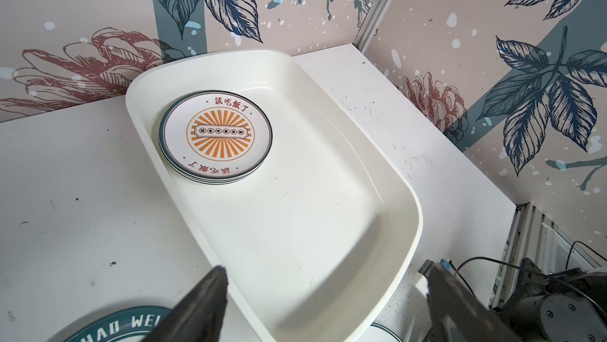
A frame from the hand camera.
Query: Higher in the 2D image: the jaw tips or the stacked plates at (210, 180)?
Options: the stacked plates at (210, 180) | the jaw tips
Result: the stacked plates at (210, 180)
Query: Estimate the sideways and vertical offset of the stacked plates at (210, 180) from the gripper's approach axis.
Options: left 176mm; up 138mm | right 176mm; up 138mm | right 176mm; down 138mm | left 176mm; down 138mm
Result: left 176mm; down 138mm
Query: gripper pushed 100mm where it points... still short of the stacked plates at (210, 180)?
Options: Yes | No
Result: Yes
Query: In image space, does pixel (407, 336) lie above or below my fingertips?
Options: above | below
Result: below
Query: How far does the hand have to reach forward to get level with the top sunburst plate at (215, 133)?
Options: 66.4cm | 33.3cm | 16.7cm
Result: 33.3cm
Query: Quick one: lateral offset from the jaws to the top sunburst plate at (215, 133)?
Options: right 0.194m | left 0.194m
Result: left 0.194m
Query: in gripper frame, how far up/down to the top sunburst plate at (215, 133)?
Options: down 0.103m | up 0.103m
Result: down 0.103m
